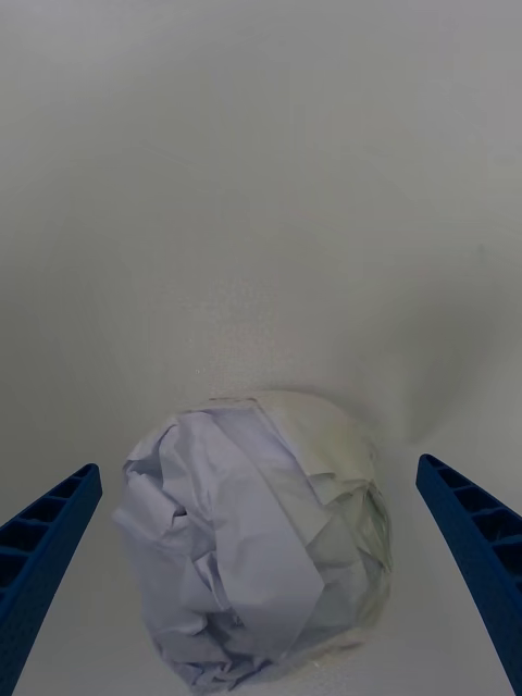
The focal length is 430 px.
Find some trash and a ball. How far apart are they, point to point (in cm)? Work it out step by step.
Trash: pixel (262, 538), depth: about 8.0 cm
Ball: pixel (256, 468), depth: about 8.9 cm
Gap across the image: about 1.1 cm
Depth gap = 8.9 - 8.0 = 0.9 cm
Total distance = sqrt(gap across the image^2 + depth gap^2) = sqrt(1.1^2 + 0.9^2) = 1.4 cm
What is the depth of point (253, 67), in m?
0.163
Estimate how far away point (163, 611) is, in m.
0.089
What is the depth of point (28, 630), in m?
0.089
